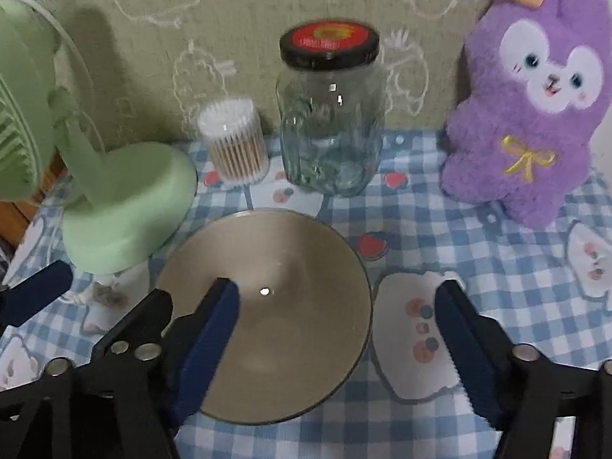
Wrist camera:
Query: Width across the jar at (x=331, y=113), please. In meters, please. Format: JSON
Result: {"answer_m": 0.080}
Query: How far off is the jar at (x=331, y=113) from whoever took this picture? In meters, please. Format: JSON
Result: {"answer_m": 0.232}
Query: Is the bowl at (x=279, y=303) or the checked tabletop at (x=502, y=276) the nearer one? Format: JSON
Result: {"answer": "bowl"}
